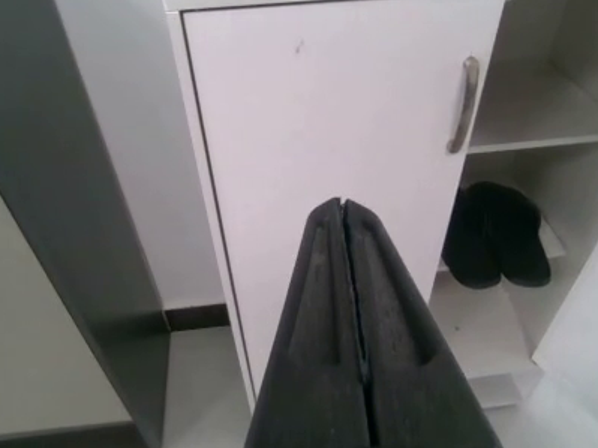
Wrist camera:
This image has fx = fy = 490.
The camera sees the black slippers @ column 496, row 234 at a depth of 0.77 meters.
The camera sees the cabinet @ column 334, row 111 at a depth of 0.44 meters.
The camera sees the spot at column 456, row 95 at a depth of 0.44 meters.
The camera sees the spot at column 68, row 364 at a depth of 0.68 meters.
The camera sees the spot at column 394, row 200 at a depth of 0.53 meters.
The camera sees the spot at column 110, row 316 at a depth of 0.72 meters.
